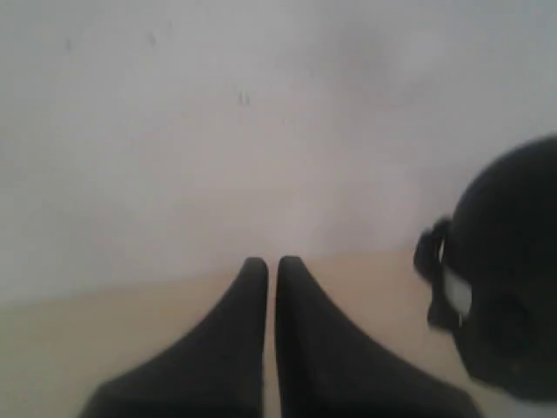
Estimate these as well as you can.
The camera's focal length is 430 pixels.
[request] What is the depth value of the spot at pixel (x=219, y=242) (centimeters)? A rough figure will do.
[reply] About 66 cm.
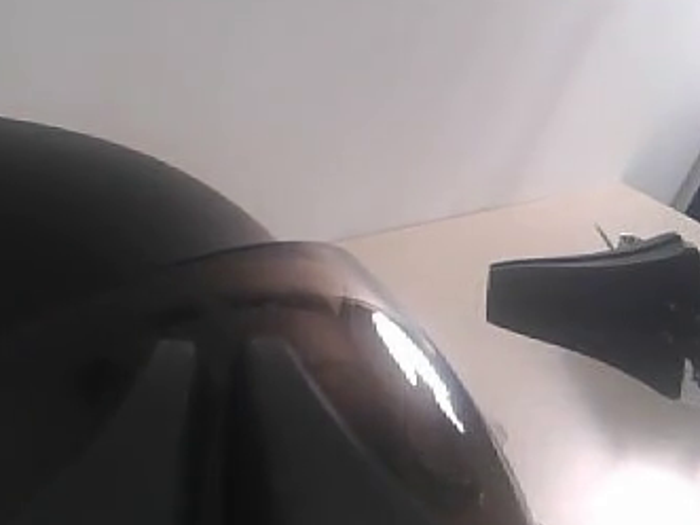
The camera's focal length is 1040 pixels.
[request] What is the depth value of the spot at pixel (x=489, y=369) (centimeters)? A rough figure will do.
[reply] About 107 cm.
